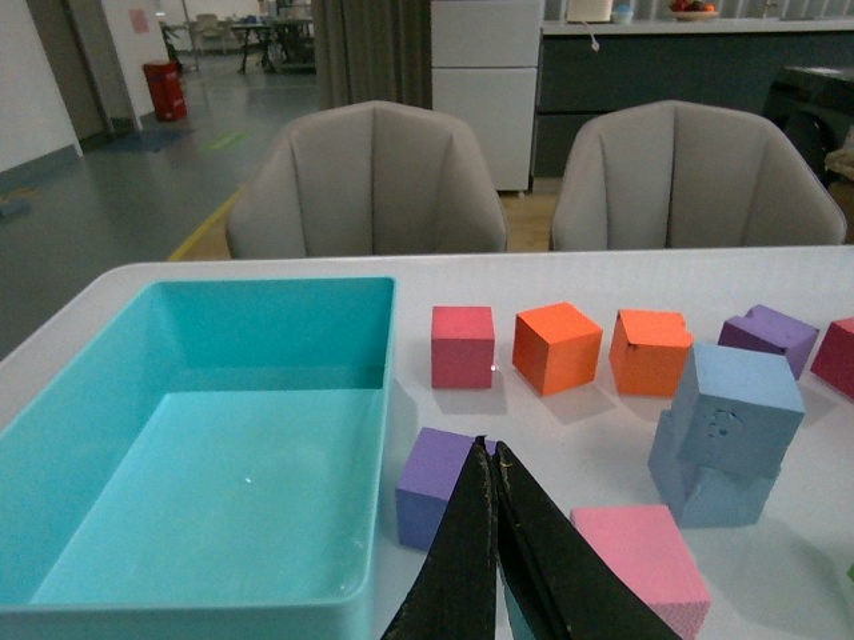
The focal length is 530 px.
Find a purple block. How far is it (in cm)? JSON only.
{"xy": [439, 487], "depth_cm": 33.9}
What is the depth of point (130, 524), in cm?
39.3
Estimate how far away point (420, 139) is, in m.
0.94
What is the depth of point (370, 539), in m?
0.26
